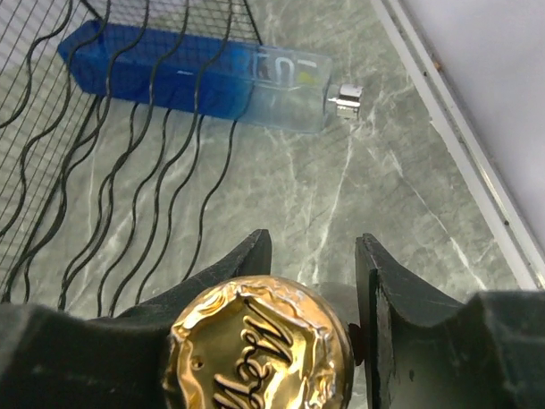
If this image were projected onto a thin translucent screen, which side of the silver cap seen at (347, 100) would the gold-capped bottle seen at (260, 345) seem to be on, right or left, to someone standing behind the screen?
right
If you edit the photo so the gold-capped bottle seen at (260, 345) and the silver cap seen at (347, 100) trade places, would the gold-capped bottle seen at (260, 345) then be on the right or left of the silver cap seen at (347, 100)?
right
